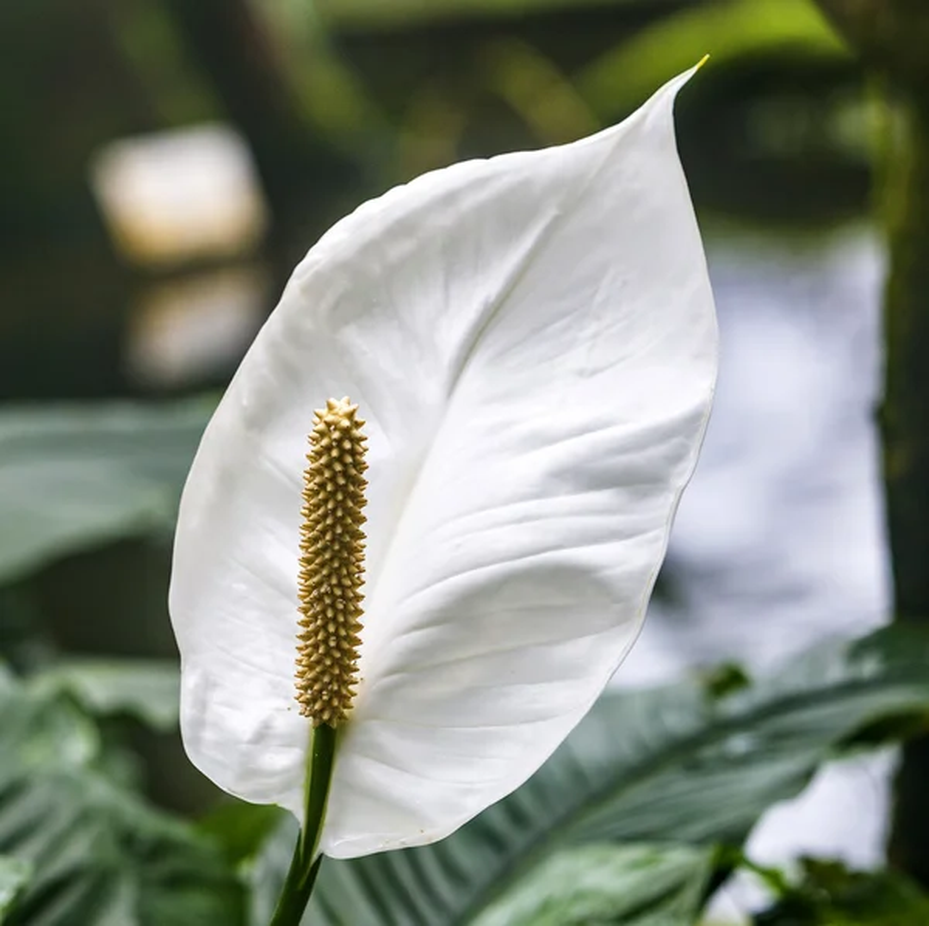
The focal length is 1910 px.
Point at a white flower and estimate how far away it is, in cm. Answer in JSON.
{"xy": [462, 474], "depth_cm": 34.4}
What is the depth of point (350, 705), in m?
0.35
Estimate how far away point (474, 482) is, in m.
0.34
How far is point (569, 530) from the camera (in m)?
0.34
